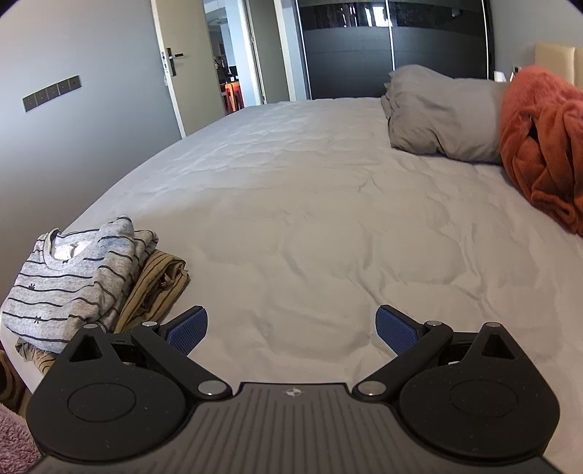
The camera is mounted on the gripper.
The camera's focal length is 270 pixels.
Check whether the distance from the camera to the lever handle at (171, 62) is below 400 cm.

yes

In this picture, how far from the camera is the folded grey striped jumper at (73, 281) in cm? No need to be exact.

27 cm

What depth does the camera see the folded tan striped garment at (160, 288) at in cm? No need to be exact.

32 cm

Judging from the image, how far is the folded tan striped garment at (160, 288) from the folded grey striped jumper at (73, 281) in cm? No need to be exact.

13 cm

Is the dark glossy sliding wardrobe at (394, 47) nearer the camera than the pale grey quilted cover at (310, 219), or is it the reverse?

the pale grey quilted cover

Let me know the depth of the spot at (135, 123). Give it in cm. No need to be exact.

160 cm

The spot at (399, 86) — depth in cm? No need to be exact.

89 cm

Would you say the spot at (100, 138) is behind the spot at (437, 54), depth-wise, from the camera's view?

no

